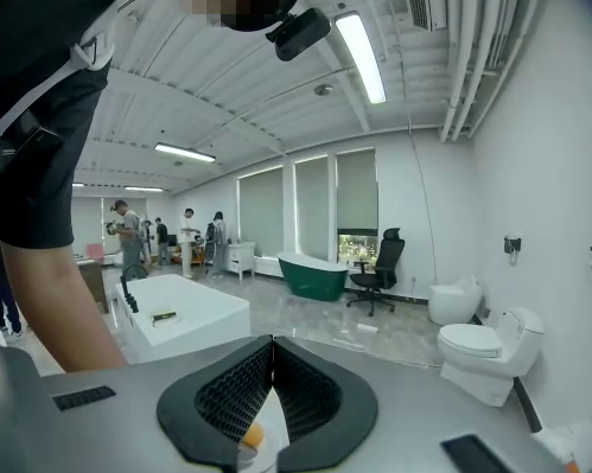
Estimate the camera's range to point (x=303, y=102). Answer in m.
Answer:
2.18 m
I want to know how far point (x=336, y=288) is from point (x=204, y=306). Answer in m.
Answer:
1.87 m
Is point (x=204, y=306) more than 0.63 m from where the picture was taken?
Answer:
Yes
